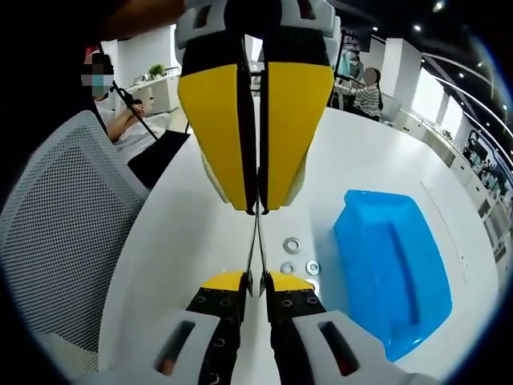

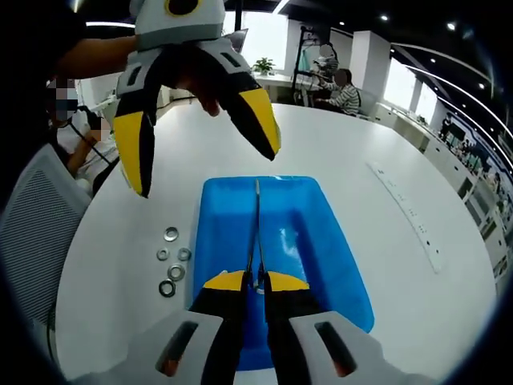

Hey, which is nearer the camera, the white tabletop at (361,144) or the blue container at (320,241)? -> Of the white tabletop at (361,144) and the blue container at (320,241), the camera is closer to the blue container.
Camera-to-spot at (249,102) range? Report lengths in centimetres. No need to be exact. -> From the viewpoint of this photo, the spot at (249,102) is 9 cm away.
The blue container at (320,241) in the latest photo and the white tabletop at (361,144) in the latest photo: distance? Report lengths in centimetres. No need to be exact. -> Between the blue container at (320,241) in the latest photo and the white tabletop at (361,144) in the latest photo, the distance is 41 cm.
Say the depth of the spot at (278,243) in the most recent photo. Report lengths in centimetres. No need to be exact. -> The depth at the spot at (278,243) in the most recent photo is 18 cm.
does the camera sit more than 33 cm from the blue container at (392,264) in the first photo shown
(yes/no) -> no
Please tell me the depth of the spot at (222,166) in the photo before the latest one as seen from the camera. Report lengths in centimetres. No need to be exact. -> The z-distance from the camera to the spot at (222,166) in the photo before the latest one is 5 cm.
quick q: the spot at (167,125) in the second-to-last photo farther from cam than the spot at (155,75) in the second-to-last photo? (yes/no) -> no
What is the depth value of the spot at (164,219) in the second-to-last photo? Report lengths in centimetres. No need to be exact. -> The distance between the camera and the spot at (164,219) in the second-to-last photo comes out to 18 cm.
